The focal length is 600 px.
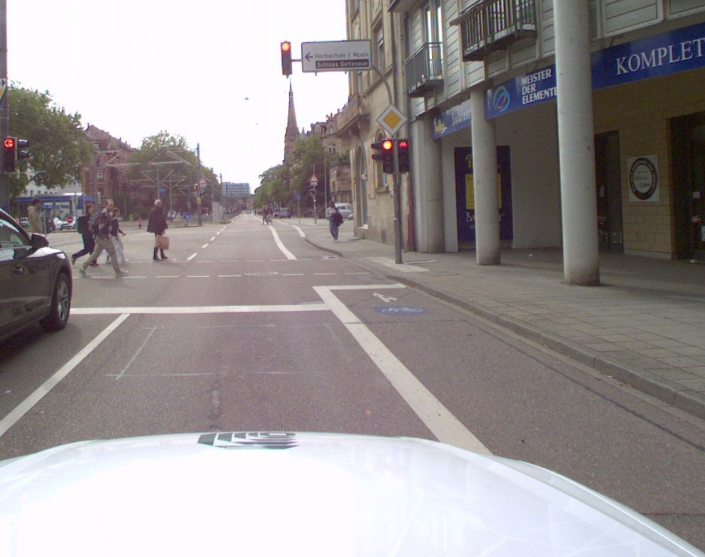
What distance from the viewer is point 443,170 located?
17.7 m

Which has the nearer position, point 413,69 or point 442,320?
point 442,320

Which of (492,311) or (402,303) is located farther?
(402,303)

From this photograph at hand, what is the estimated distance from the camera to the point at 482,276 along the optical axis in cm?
1165

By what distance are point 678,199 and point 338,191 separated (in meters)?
65.0

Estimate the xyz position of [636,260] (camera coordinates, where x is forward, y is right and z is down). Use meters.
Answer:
(13.93, 5.72, -0.45)

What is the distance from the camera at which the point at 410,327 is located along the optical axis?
24.8 feet

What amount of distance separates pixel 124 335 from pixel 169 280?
525cm

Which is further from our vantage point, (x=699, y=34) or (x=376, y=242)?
(x=376, y=242)

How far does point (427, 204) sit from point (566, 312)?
32.7ft

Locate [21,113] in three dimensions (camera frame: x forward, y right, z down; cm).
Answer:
(6417, -3980, -1928)

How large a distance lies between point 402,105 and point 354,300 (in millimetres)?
10051

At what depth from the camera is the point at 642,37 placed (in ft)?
32.4

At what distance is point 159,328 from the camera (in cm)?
720

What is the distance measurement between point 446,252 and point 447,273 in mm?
5230

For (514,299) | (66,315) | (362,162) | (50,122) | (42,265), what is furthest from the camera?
(50,122)

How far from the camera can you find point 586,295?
926cm

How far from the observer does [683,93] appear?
13258 mm

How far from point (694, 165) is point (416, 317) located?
8.88 metres

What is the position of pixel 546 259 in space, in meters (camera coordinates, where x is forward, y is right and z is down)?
(14.84, 4.25, -0.51)

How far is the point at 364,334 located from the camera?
707cm

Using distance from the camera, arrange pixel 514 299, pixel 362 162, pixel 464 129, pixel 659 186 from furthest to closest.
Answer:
pixel 362 162 > pixel 464 129 > pixel 659 186 > pixel 514 299

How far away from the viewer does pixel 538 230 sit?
18.3 meters
